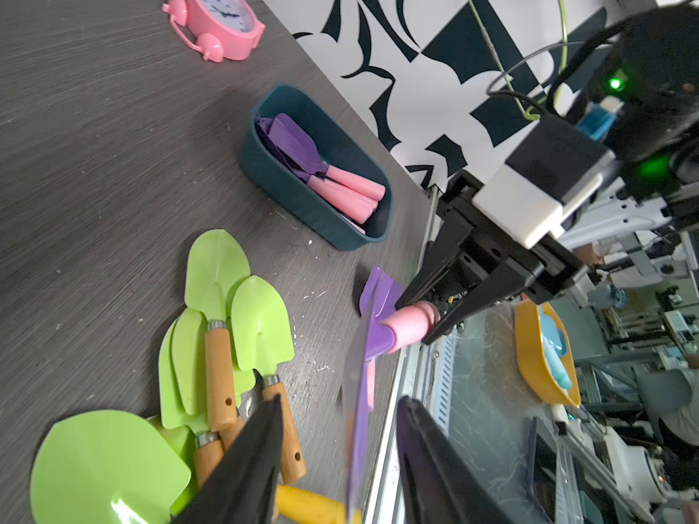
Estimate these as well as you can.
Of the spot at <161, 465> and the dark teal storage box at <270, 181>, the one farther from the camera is the dark teal storage box at <270, 181>.
